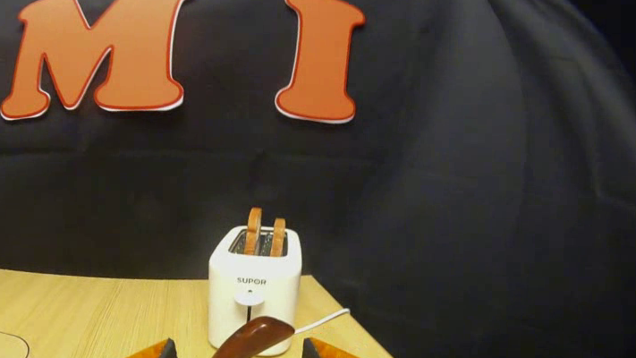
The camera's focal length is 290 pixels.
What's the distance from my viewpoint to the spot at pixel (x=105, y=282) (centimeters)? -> 42 cm
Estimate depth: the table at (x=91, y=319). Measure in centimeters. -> 30 cm
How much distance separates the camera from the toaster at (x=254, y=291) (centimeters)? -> 30 cm
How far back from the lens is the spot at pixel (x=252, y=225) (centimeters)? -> 39 cm
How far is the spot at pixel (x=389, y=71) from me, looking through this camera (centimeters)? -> 56 cm
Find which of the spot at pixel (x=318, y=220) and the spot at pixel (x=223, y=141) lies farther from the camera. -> the spot at pixel (x=318, y=220)
